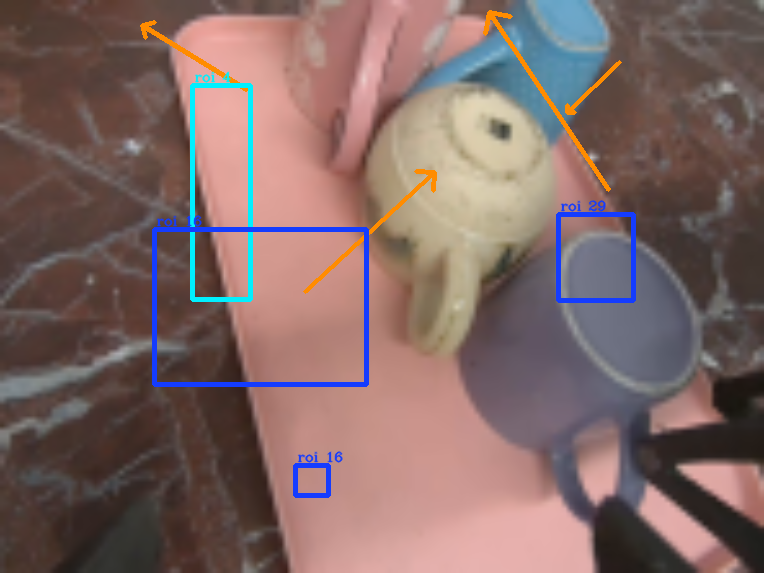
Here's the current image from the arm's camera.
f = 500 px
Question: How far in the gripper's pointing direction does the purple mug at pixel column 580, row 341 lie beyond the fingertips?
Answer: 105 mm

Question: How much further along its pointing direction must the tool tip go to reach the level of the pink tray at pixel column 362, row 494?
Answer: 99 mm

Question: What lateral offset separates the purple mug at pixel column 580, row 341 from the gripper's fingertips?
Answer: Right: 85 mm

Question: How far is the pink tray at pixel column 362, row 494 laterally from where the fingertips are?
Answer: Left: 6 mm

